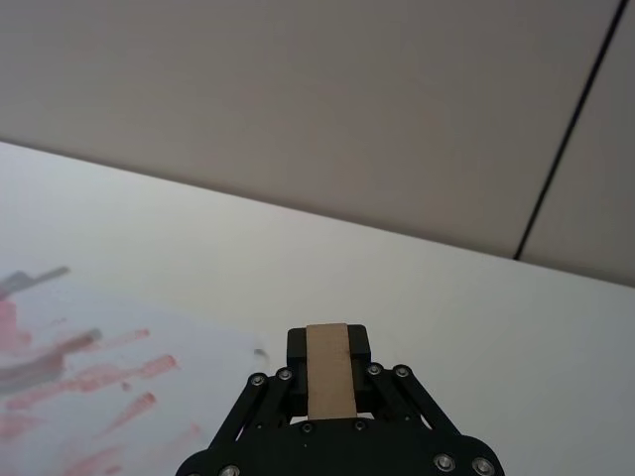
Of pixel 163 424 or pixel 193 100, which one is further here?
pixel 193 100

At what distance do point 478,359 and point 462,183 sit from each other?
0.457ft

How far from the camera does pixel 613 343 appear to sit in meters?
0.268

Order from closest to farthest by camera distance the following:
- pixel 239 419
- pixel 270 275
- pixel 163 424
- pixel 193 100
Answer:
1. pixel 239 419
2. pixel 163 424
3. pixel 270 275
4. pixel 193 100

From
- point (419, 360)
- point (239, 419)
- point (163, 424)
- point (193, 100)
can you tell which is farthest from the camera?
point (193, 100)

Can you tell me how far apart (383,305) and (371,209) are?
108 millimetres

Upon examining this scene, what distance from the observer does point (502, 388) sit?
9.67 inches

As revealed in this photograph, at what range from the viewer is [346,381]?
0.141 meters

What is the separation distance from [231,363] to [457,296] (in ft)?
0.576

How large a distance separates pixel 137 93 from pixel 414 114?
288mm

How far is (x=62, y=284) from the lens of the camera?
0.311 meters

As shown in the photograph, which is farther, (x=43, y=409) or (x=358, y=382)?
(x=43, y=409)

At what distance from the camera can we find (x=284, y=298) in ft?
0.992

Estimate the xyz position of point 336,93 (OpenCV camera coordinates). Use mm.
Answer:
(17, -118, 317)

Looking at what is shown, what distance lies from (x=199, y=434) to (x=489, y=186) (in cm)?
27.1

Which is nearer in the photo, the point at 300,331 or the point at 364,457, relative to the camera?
the point at 364,457

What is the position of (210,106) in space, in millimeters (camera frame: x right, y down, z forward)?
(-102, -127, 376)

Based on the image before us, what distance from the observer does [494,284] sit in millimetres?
309

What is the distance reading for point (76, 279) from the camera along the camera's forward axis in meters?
0.316

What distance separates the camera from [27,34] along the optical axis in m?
0.413

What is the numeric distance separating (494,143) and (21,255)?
404 mm

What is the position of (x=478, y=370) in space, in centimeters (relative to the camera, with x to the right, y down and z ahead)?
(10.7, 8.7, 25.5)

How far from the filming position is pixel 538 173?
0.948ft
